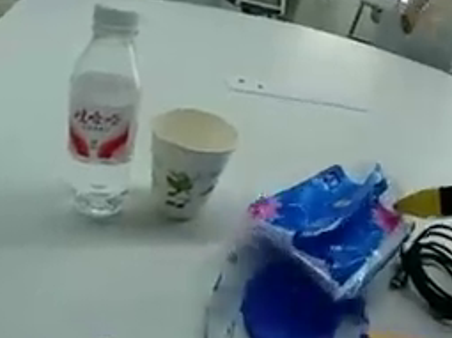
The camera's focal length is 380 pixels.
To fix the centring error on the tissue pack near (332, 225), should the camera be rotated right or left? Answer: right
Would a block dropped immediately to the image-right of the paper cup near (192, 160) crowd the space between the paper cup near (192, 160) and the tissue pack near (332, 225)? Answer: yes
